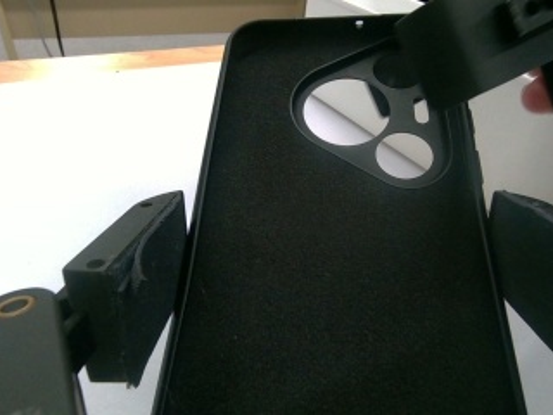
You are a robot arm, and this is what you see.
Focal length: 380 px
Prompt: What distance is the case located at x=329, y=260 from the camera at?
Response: Along the camera's viewing axis, the case located at x=329, y=260 is 9.2 cm out.

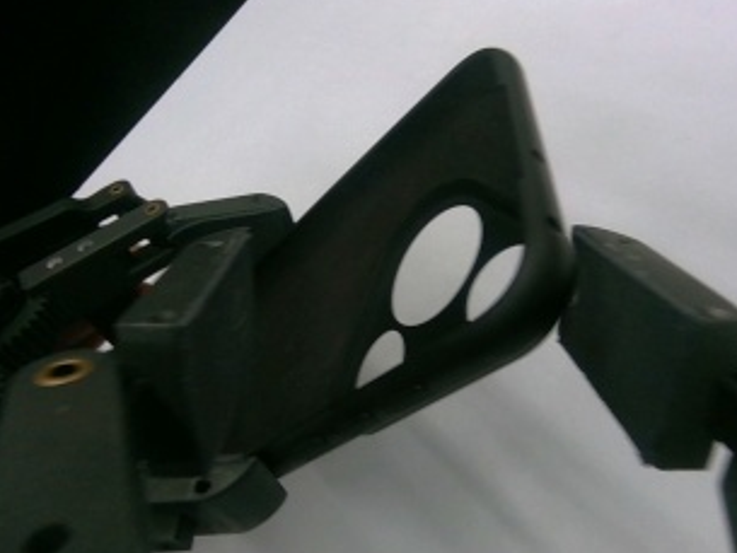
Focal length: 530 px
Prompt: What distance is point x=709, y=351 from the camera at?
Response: Along the camera's viewing axis, point x=709, y=351 is 6.5 cm out.

